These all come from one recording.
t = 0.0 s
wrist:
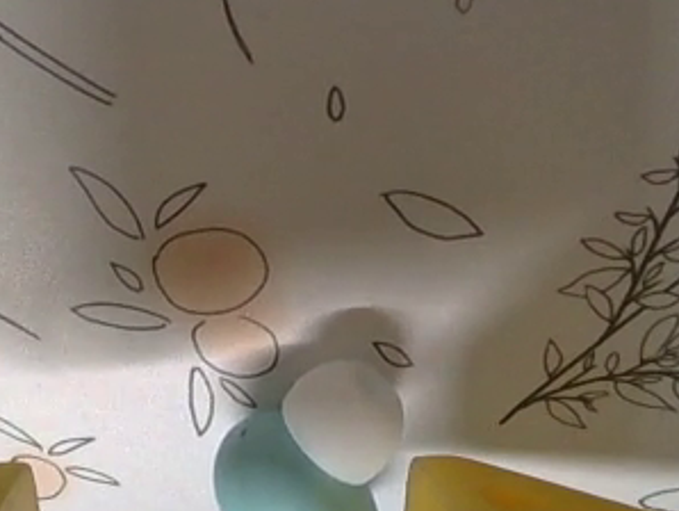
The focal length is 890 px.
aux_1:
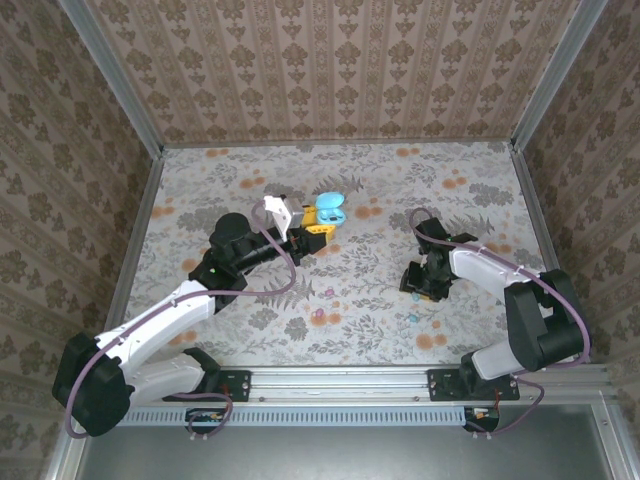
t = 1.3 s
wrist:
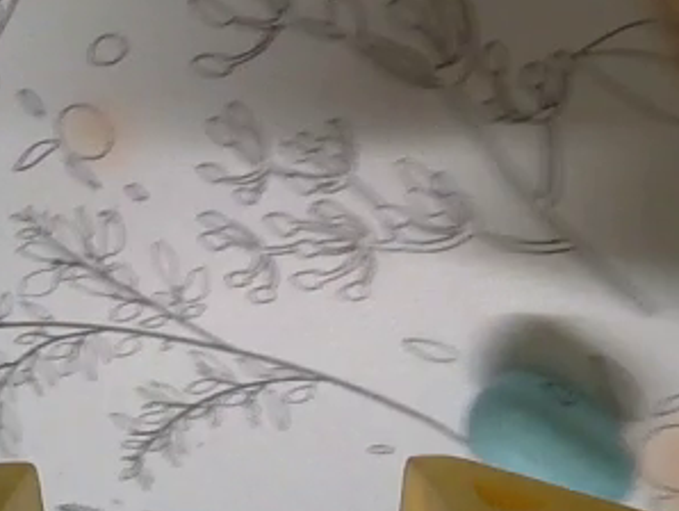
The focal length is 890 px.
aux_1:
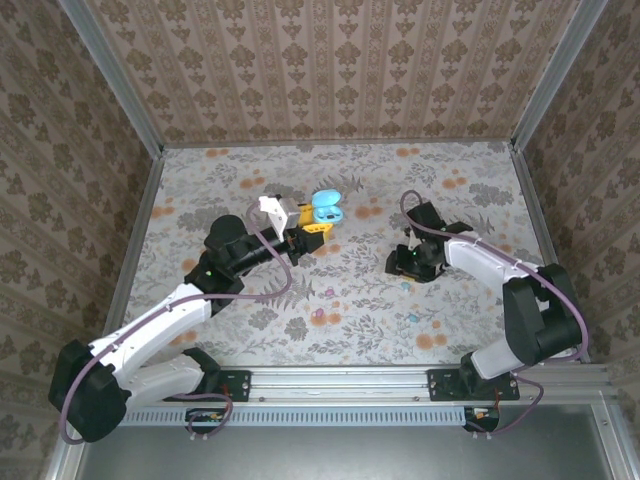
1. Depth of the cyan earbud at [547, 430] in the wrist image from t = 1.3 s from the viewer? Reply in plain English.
Seen from the camera, the cyan earbud at [547, 430] in the wrist image from t = 1.3 s lies at a depth of 125 millimeters.
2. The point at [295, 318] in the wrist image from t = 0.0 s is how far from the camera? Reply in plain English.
The point at [295, 318] in the wrist image from t = 0.0 s appears at a camera distance of 98 millimeters.
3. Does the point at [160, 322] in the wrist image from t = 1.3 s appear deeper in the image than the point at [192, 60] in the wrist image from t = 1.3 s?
Yep
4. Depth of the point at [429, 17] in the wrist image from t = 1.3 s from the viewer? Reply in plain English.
The point at [429, 17] in the wrist image from t = 1.3 s is at a depth of 109 millimeters.
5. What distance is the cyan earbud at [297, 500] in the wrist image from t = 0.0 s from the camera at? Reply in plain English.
Measured from the camera, the cyan earbud at [297, 500] in the wrist image from t = 0.0 s is 97 millimeters away.
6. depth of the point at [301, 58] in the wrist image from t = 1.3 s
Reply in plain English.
In camera coordinates, the point at [301, 58] in the wrist image from t = 1.3 s has a depth of 115 millimeters.
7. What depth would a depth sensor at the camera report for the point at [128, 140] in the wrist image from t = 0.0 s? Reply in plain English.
The distance between the lens and the point at [128, 140] in the wrist image from t = 0.0 s is 88 millimeters.
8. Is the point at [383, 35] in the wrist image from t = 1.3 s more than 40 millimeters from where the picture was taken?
Yep
